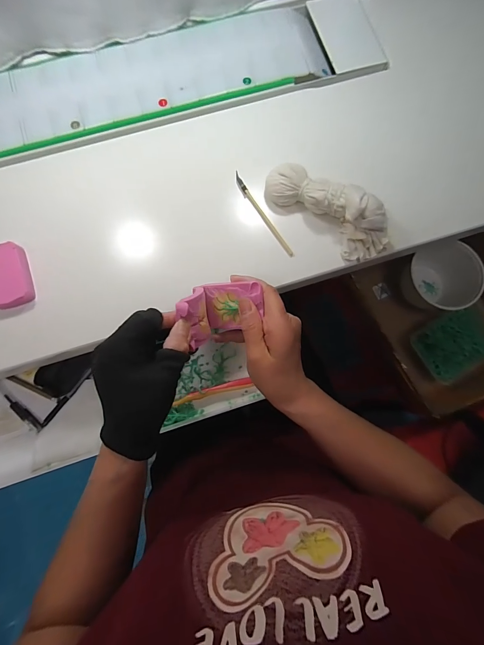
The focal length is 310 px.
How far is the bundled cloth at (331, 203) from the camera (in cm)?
36.2
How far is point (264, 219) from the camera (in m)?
0.381
